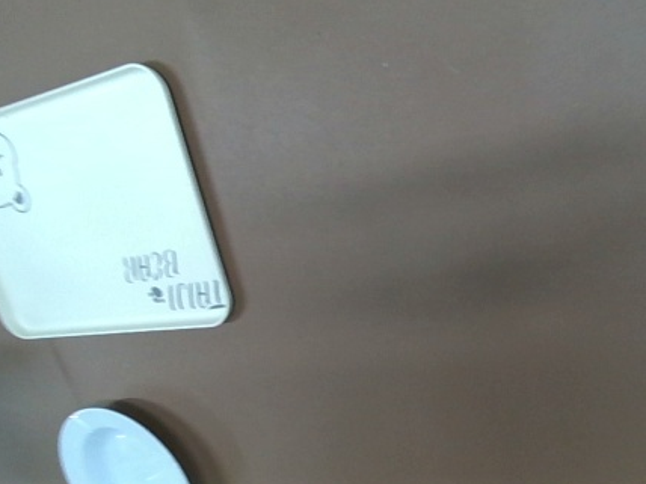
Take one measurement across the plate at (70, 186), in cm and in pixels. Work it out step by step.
True size ~ 26.8 cm
Edge pixels: (40, 95), (119, 332)
Apparent size = sqrt((119 - 40)**2 + (332 - 95)**2) = 250 px
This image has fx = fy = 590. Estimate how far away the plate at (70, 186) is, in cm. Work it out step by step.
Distance = focal length * true size / apparent size = 590 * 26.8 / 250 = 63.2 cm
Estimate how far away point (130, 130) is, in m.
0.58
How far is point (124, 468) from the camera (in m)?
0.76
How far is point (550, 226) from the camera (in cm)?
45.4
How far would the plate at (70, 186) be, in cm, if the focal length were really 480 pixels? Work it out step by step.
Distance = focal length * true size / apparent size = 480 * 26.8 / 250 = 51.5 cm
